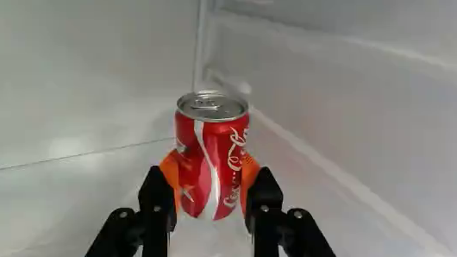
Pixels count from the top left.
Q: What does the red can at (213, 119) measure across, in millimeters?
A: approximately 50 millimeters
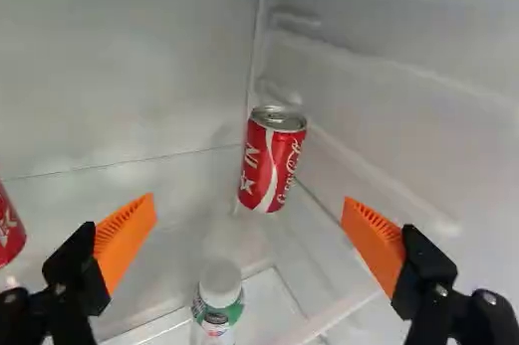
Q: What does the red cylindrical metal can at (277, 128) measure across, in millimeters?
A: approximately 51 millimeters
